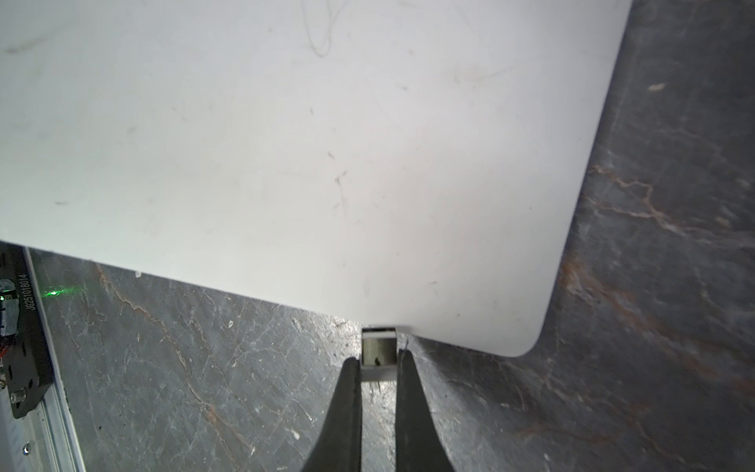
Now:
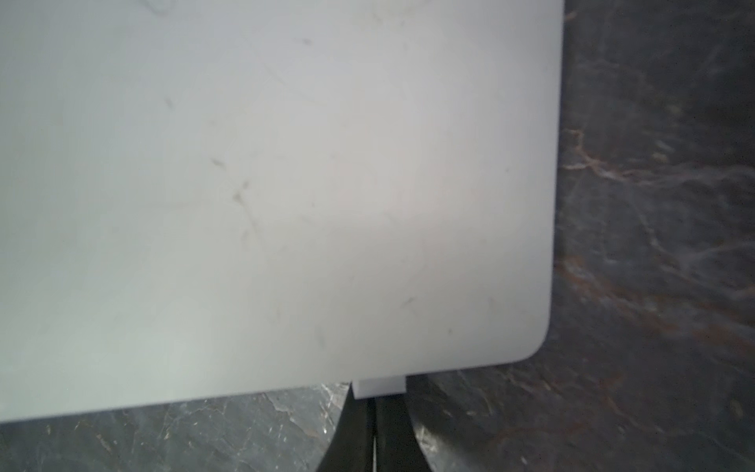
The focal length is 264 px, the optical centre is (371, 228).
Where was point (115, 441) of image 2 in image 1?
[190, 359]
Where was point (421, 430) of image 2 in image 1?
[452, 406]
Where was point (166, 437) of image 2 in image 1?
[234, 365]
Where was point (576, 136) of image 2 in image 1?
[646, 189]
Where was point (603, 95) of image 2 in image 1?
[676, 159]
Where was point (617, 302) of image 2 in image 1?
[659, 339]
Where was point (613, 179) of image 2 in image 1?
[674, 232]
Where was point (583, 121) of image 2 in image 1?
[654, 178]
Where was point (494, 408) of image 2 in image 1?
[527, 405]
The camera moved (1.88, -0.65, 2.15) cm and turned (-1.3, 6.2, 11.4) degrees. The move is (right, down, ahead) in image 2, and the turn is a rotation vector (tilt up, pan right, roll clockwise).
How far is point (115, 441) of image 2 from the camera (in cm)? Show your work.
Match in image 1: (190, 359)
Lens distortion: small, but non-square pixels can throw off triangulation
Estimated depth ≈ 14.6 cm
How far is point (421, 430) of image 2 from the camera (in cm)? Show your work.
Match in image 1: (452, 406)
Lens distortion: small, but non-square pixels can throw off triangulation
Estimated depth ≈ 9.4 cm
